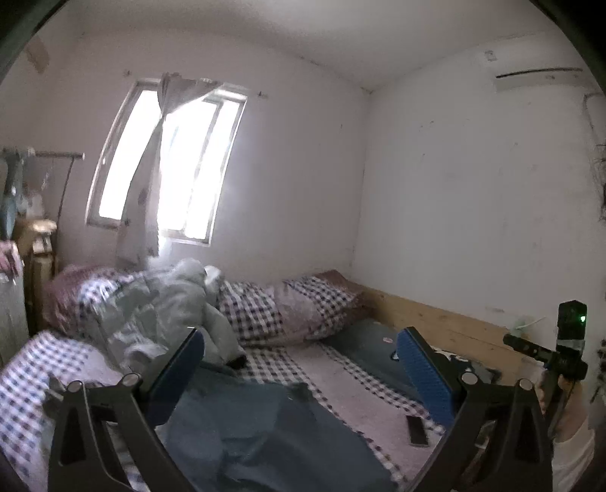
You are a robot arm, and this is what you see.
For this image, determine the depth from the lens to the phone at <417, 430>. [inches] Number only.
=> 22.9
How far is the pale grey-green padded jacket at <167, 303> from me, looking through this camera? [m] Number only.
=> 0.795
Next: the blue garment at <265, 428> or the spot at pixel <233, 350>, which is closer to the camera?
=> blue garment at <265, 428>
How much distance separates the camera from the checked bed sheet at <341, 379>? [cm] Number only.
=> 98.3
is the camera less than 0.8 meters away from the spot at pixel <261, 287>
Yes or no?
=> No.
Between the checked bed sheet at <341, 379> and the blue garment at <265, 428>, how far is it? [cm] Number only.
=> 58.0
